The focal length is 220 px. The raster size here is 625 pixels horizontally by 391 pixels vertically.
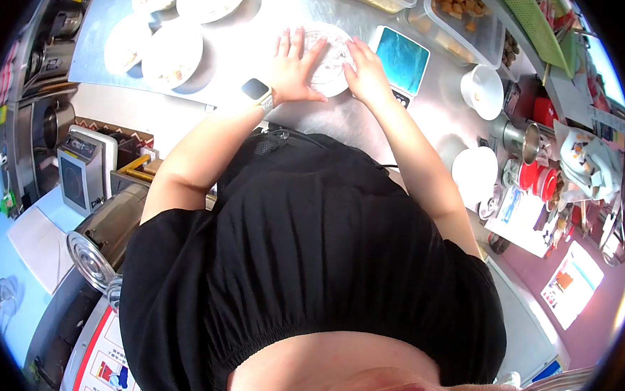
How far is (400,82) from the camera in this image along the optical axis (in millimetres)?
440

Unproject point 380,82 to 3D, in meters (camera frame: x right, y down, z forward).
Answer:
(0.123, -0.200, 0.337)

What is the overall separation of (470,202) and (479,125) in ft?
0.948

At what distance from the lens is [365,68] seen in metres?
0.337

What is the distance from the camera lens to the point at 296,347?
0.441ft

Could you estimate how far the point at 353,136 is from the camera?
531mm

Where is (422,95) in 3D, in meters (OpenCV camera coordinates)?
(0.333, -0.300, 0.546)

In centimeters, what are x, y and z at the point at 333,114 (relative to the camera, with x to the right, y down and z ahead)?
(5.2, -19.8, 50.9)

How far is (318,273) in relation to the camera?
0.558 feet

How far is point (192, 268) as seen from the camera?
154 mm

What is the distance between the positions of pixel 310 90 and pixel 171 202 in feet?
1.041

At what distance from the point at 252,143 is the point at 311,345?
342 mm

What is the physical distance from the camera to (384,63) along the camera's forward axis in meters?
0.415

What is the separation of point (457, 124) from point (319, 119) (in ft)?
1.463

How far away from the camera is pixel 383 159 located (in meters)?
0.536

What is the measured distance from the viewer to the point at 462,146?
0.565 meters
